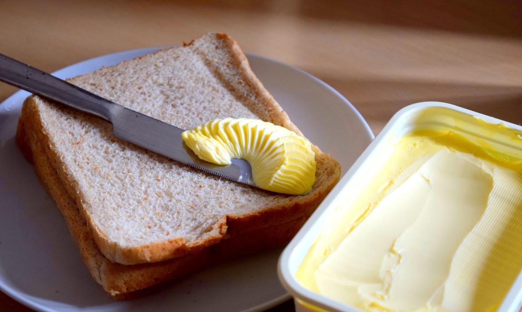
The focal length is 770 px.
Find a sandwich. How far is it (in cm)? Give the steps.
Pixel: (157, 189)
Endpoints: (34, 166), (340, 171)
Size in the image = sqrt((340 - 34)^2 + (171 - 166)^2) = 306 px
Physical size: about 13.6 cm
Depth = focal length * physical size / size in the image = 770 * 13.6 / 306 = 34.2 cm
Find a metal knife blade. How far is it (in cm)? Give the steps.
Pixel: (171, 144)
Endpoints: (110, 116), (252, 182)
Size in the image = sqrt((252 - 110)^2 + (182 - 116)^2) = 157 px
Physical size: about 7.2 cm
Depth = focal length * physical size / size in the image = 770 * 7.2 / 157 = 35.3 cm
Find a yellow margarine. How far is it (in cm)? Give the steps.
Pixel: (260, 150)
Endpoints: (183, 131), (314, 172)
Size in the image = sqrt((314 - 183)^2 + (172 - 131)^2) = 137 px
Physical size: about 6.1 cm
Depth = focal length * physical size / size in the image = 770 * 6.1 / 137 = 34.3 cm
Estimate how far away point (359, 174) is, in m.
0.286
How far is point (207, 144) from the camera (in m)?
0.341
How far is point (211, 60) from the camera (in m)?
0.416
